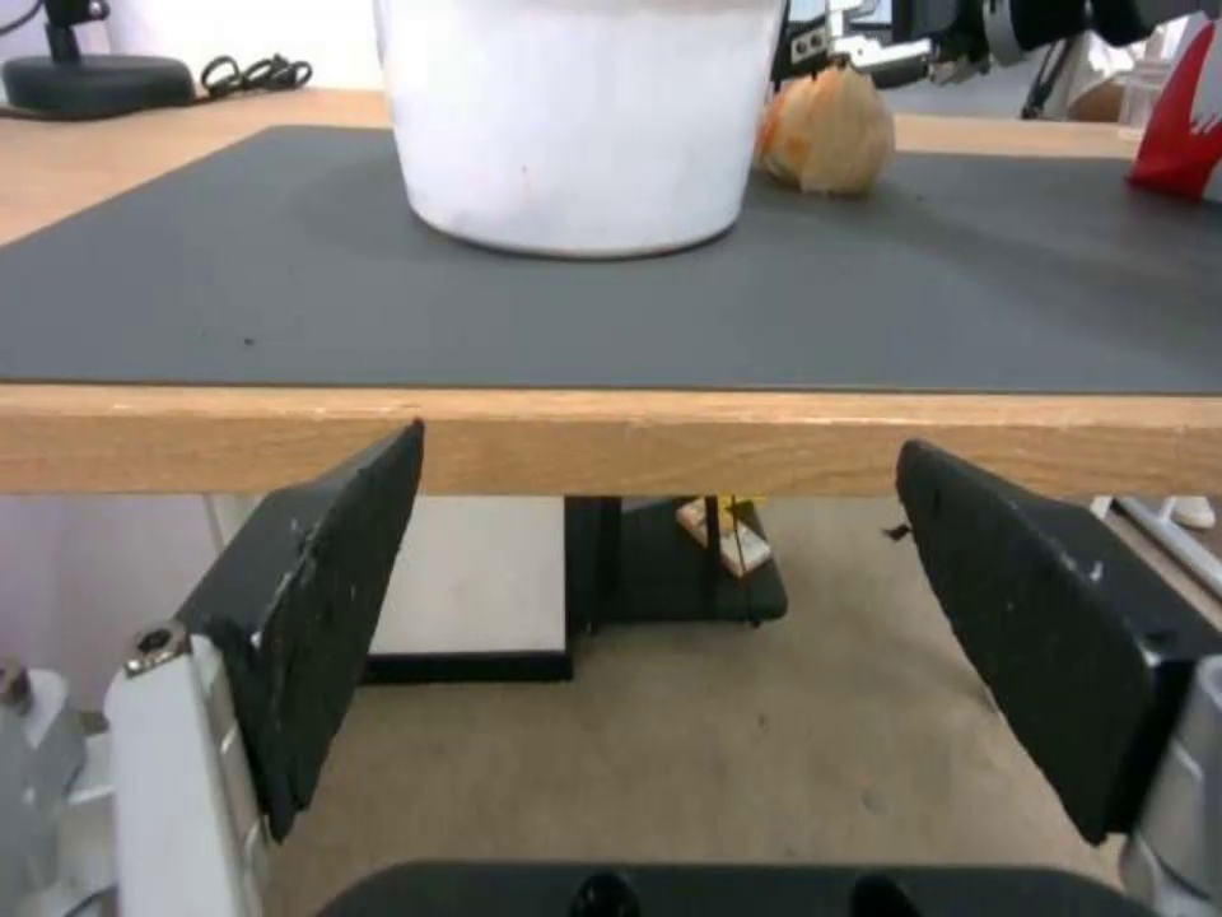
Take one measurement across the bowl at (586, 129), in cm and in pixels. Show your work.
Physical span ~ 18.5 cm
Edge pixels: (392, 129), (758, 129)
Apparent span = 758 - 392 = 366 px
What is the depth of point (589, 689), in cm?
114.9
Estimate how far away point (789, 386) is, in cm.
22.0
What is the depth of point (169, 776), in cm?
6.3
